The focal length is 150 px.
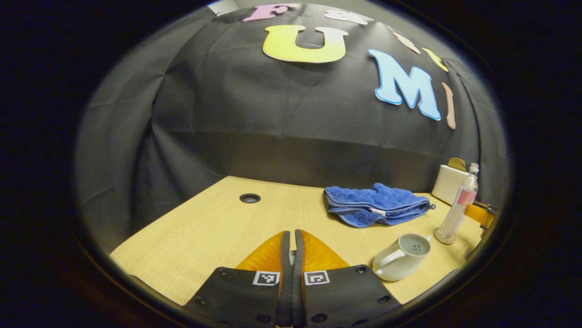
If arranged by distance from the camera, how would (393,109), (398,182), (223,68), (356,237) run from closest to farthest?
1. (356,237)
2. (223,68)
3. (393,109)
4. (398,182)

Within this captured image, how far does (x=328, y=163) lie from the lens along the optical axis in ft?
1.544

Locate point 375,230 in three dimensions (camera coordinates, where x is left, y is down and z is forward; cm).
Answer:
(-19.4, 16.6, 26.4)

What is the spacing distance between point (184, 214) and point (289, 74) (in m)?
0.536

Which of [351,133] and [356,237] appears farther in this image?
[351,133]

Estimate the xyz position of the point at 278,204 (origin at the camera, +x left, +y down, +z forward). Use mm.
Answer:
(32, 112, 369)

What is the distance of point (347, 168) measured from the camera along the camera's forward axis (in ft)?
1.542

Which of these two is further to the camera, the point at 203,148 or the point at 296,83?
the point at 203,148

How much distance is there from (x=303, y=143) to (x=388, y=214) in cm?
34.3

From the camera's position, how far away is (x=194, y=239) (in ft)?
0.585

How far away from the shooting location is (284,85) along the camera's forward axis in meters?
0.403

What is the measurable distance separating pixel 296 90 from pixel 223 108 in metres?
0.249

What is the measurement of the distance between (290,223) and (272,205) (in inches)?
3.43

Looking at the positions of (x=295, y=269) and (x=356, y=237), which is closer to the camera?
(x=295, y=269)

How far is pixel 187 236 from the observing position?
178 mm

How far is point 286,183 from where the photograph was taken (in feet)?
1.687

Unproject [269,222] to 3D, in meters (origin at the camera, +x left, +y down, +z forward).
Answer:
(0.046, 0.132, 0.281)

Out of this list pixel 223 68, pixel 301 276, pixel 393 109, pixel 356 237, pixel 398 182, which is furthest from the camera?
pixel 398 182

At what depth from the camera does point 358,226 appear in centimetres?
28.0

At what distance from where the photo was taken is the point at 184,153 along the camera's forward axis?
45.0 cm

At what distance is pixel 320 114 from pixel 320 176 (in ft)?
0.770

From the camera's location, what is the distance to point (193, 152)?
0.464 metres

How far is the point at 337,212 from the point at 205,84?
2.007 feet
